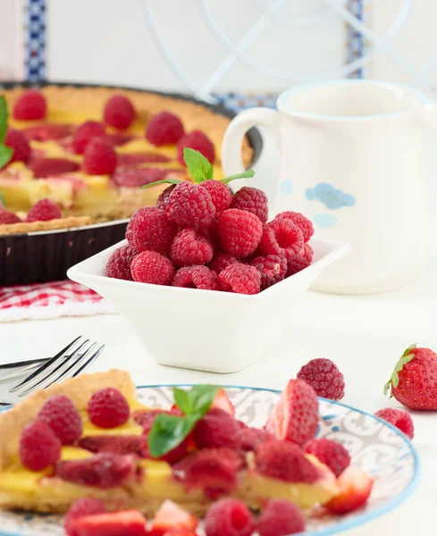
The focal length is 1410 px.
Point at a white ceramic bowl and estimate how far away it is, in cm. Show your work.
Pixel: (206, 312)
Endpoints: (70, 277), (295, 312)
Size in pixels = sqrt((295 - 70)^2 + (312 - 277)^2) = 228 px
Actual size ≈ 10.6 cm
Distance from the camera = focal length * actual size / size in pixels = 1410 * 10.6 / 228 = 65.6 cm
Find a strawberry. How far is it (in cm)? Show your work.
Pixel: (295, 414)
Endpoints: (288, 439), (303, 381)
Size in pixels = sqrt((303 - 288)^2 + (439 - 381)^2) = 60 px
Actual size ≈ 2.4 cm
Distance from the camera = focal length * actual size / size in pixels = 1410 * 2.4 / 60 = 56.4 cm
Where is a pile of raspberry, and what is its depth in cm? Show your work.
Pixel: (212, 240)
Endpoints: (112, 255), (312, 235)
Size in pixels = sqrt((312 - 112)^2 + (255 - 235)^2) = 201 px
Actual size ≈ 9.3 cm
Distance from the camera = focal length * actual size / size in pixels = 1410 * 9.3 / 201 = 65.2 cm
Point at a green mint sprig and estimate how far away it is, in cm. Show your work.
Pixel: (180, 424)
Endpoints: (150, 453), (209, 385)
Size in pixels = sqrt((209 - 150)^2 + (453 - 385)^2) = 90 px
Actual size ≈ 3.3 cm
Distance from the camera = focal length * actual size / size in pixels = 1410 * 3.3 / 90 = 51.7 cm
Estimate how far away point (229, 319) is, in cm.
64.5
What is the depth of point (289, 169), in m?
0.775
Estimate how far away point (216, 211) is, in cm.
66.4
